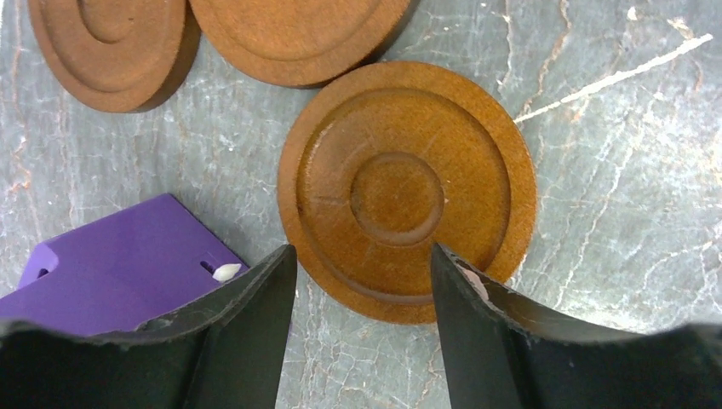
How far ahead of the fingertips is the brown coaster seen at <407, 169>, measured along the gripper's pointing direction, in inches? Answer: 1.1 inches or so.
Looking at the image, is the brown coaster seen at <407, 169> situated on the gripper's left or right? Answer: right
